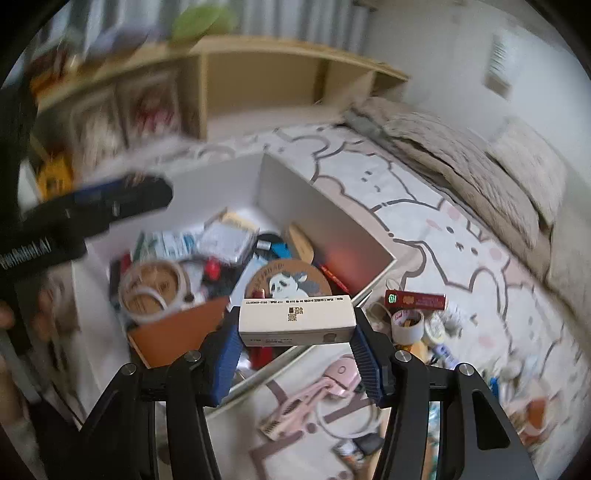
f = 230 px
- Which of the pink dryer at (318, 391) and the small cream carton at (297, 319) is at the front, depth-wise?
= small cream carton
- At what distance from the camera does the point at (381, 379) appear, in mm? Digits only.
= 66
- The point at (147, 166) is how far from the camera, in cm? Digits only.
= 42.6
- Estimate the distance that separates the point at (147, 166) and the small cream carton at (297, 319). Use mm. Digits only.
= 537
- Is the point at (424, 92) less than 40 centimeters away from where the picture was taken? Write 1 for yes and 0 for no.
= 0
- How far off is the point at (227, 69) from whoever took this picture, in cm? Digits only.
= 57.6
